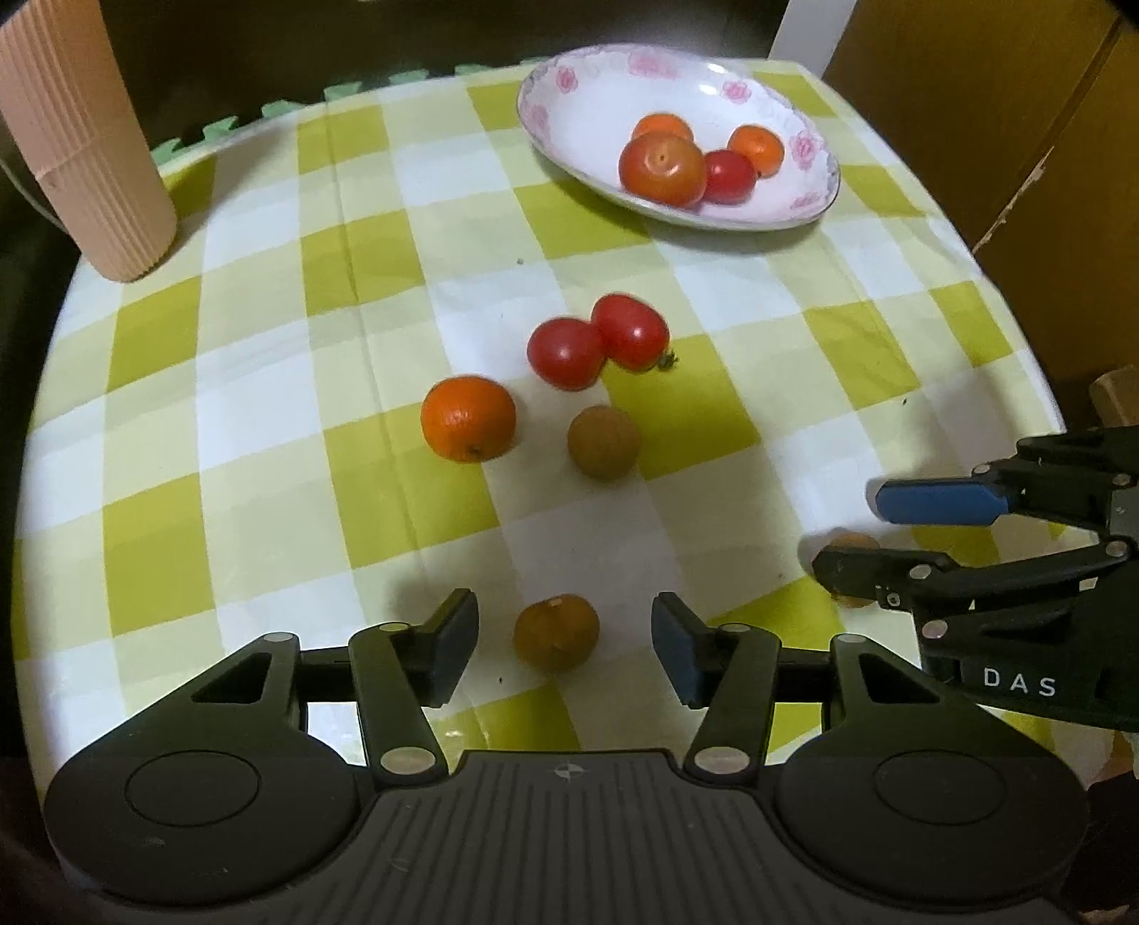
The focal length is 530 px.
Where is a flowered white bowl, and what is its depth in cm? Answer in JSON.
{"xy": [583, 101], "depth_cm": 25.9}
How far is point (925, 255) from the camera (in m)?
0.265
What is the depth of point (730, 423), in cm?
21.1
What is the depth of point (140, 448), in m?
0.173
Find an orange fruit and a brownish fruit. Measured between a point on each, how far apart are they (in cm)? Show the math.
Orange fruit: at (468, 415), depth ≈ 17.0 cm
Brownish fruit: at (555, 634), depth ≈ 15.9 cm
Offset in the image plane ≈ 7.4 cm
Depth offset = 17.0 - 15.9 = 1.1 cm
Total distance = √(offset in the image plane² + depth offset²) = √(7.4² + 1.1²) = 7.5 cm
